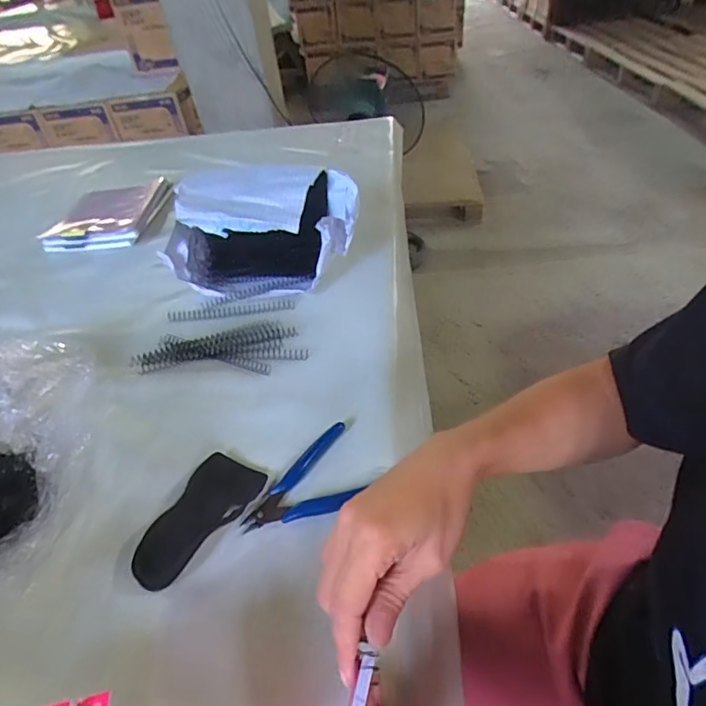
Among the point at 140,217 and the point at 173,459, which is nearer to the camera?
the point at 173,459

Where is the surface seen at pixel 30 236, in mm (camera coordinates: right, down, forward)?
(-519, -188, 798)

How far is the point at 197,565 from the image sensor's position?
0.382m

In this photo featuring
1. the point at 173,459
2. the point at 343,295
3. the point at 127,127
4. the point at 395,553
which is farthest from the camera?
the point at 127,127

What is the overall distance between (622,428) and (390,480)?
19.2 centimetres

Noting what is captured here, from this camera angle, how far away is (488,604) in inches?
19.00

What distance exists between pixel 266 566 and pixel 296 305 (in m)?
0.322

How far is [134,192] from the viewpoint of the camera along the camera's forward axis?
878mm

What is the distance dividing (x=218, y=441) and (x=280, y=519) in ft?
0.363

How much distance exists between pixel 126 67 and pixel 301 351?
1923 millimetres

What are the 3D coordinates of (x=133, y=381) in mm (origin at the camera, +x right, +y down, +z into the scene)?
(-238, 31, 536)

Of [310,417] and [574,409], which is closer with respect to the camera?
[574,409]

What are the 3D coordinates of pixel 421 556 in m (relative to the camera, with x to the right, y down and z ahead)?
(0.037, 0.111, 0.270)

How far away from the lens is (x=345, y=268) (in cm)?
62.8

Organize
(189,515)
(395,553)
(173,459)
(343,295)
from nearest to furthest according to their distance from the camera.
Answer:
(395,553) → (189,515) → (173,459) → (343,295)

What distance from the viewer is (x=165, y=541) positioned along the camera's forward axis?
0.390 metres

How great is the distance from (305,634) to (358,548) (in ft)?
0.435

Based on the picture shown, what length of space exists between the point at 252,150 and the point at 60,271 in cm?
53.4

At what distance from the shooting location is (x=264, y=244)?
64.6cm

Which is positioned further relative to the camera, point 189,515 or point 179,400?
point 179,400

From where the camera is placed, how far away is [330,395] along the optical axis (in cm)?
50.1

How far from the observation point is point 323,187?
0.608 meters

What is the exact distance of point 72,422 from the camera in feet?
1.485
